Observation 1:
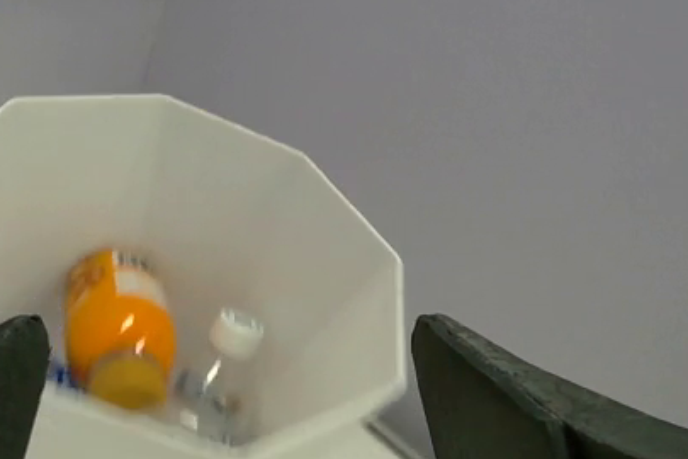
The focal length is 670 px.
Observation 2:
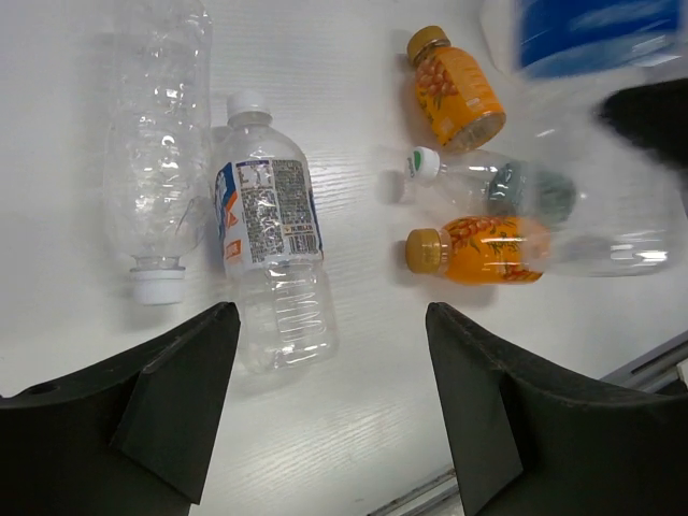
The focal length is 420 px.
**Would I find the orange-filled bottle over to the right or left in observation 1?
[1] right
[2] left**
[2] left

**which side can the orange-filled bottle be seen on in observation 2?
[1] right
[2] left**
[1] right

